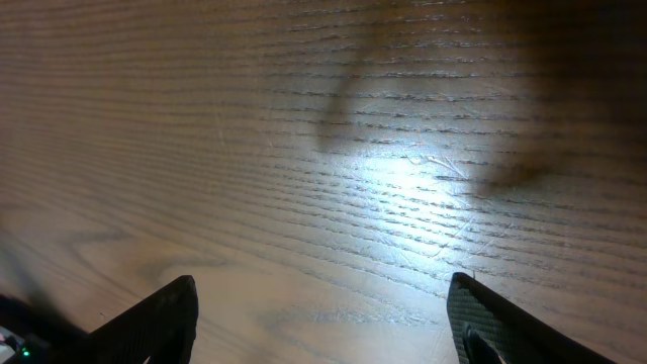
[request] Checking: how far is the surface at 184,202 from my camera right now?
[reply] 17.2 cm from the camera.
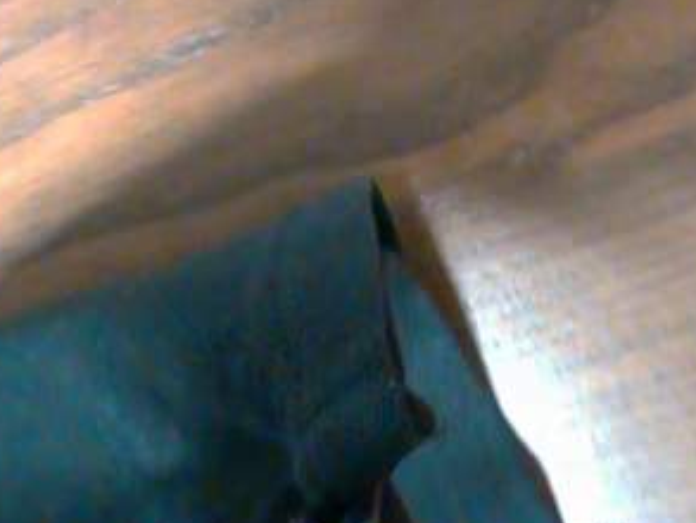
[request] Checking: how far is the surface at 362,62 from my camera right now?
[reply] 15.3 cm from the camera.
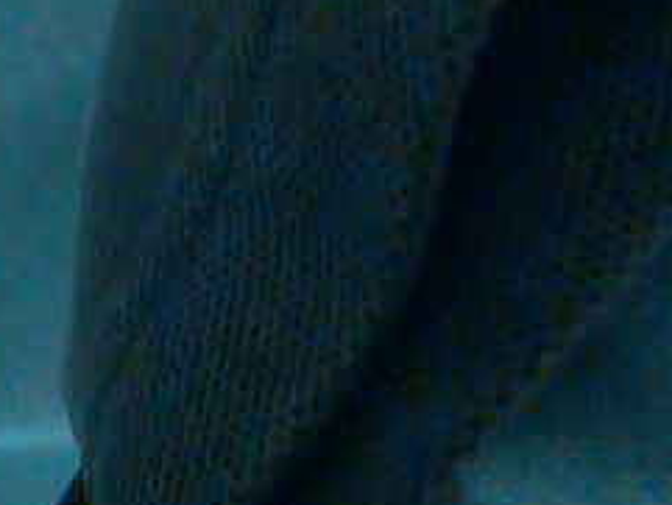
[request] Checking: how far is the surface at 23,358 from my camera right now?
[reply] 14.8 cm from the camera.
